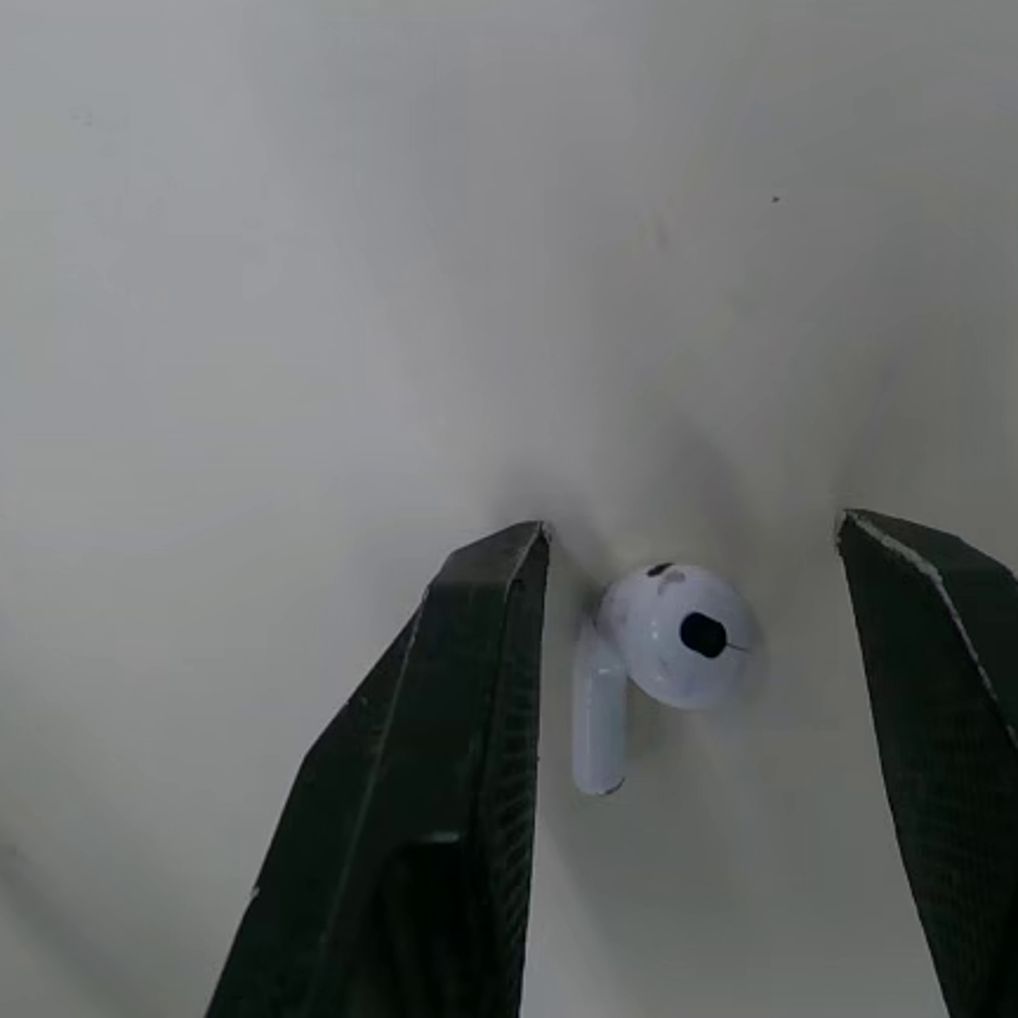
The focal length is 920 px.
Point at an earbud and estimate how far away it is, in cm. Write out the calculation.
Position in the image: (670, 630)
Edges: (575, 718), (731, 589)
Size in the image = √((731 − 575)² + (718 − 589)²) = 202 px
Actual size ≈ 2.3 cm
Distance from the camera = focal length × actual size / size in the image = 920 × 2.3 / 202 = 10.5 cm
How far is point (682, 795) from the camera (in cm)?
10.5
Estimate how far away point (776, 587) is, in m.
0.101
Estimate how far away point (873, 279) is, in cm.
9.4
